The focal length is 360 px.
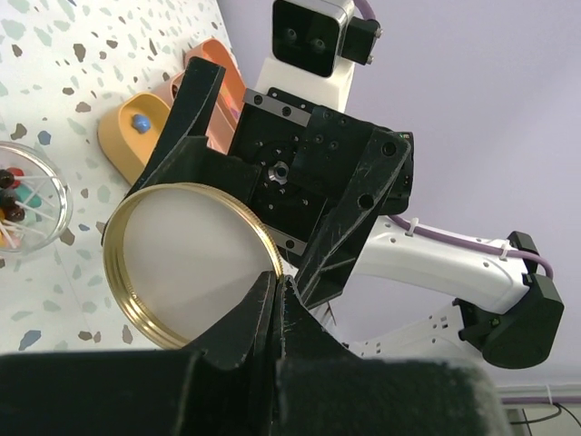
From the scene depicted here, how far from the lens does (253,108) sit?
0.755ft

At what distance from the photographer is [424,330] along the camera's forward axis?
44.6 cm

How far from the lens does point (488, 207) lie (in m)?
0.70

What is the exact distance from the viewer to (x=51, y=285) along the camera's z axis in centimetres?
31.7

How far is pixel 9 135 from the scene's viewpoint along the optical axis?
1.036ft

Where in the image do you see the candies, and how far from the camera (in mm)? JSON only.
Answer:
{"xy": [11, 204], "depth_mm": 271}

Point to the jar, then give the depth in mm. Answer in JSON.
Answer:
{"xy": [57, 182], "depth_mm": 341}

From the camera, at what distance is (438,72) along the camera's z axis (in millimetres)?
675

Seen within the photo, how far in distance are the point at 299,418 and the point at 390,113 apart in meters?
0.76

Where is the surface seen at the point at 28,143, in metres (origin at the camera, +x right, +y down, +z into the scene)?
(-0.252, -0.073, 0.329)

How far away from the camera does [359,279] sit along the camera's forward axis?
0.84 m

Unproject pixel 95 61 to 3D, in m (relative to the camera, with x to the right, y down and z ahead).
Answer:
(-0.241, -0.192, 0.421)

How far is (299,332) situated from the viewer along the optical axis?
0.08 meters

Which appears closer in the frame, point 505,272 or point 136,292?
point 136,292

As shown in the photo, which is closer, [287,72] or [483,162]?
[287,72]

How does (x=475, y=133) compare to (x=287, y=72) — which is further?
(x=475, y=133)

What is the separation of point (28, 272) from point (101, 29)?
12.45 inches

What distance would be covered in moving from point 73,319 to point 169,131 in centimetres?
23.6

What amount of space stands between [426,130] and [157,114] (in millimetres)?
507
